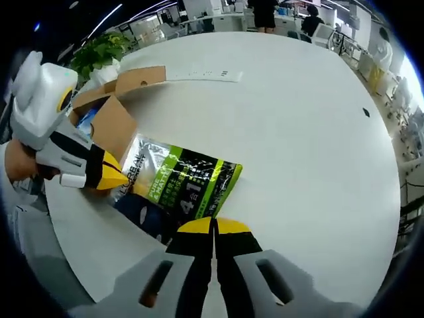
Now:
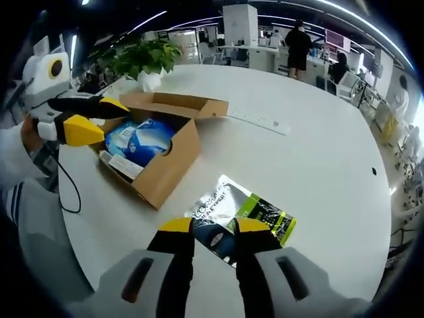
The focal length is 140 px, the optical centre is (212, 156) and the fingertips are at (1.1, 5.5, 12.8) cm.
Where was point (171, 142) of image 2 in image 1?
[91, 125]
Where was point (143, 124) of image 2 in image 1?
[84, 117]
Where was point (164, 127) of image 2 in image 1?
[94, 113]
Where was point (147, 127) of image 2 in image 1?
[84, 119]
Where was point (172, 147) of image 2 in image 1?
[94, 129]
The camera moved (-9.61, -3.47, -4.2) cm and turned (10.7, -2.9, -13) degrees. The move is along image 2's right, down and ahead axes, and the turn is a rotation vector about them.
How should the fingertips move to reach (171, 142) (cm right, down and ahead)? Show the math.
Same point in image 1: (91, 125)
Lens distortion: too large to triangulate
Depth by eye ≈ 20.7 cm
Right of the camera ≈ -6.4 cm
Down from the camera ≈ -2.3 cm
From the fingertips = (right, down, depth) − fingertips = (-6.4, -2.3, 20.7) − (1.1, 5.5, 12.8) = (-7.5, -7.8, 7.9) cm
Between the fingers? no
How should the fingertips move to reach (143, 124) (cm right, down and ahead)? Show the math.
Same point in image 1: (84, 117)
Lens distortion: too large to triangulate
Depth by eye ≈ 27.3 cm
Right of the camera ≈ -15.2 cm
Down from the camera ≈ -7.1 cm
From the fingertips = (right, down, depth) − fingertips = (-15.2, -7.1, 27.3) − (1.1, 5.5, 12.8) = (-16.3, -12.6, 14.5) cm
Between the fingers? no
